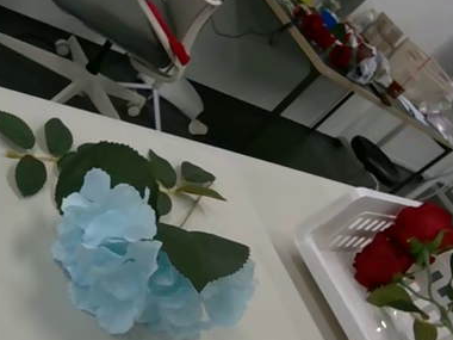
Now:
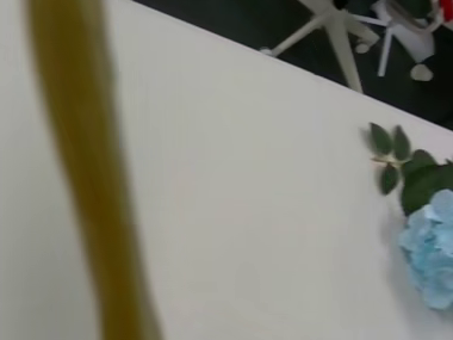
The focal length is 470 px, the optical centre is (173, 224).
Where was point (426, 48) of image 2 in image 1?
[196, 105]
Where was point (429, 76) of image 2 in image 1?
[205, 130]
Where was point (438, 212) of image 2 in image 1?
[87, 201]
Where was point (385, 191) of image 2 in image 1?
[25, 192]
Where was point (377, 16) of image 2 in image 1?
[143, 81]
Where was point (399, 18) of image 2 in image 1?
[147, 71]
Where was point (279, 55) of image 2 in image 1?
hidden
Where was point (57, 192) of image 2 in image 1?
out of view
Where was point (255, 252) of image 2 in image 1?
out of view
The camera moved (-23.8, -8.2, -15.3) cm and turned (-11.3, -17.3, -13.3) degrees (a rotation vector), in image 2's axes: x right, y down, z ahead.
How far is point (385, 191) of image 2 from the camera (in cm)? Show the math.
Match in image 1: (25, 192)
Lens distortion: small
Corrected for the turn = (25, 192) rotated by (11.3, 17.3, 13.3) degrees = (190, 83)
Shift in x = 190 - 385 = -195 px
Pixels from centre = 190 - 173 = 17 px
Depth = (focal length · move right - pixels from centre · move ahead) / shift = (470 · (-23.8) - 17 · (-15.3)) / (-195) = (-11186 - (-260.1)) / (-195) = -10925.9 / (-195) = 56.0 cm
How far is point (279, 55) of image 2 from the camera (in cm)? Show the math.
Match in image 1: hidden, so can't triangulate
Depth ≈ 176.8 cm
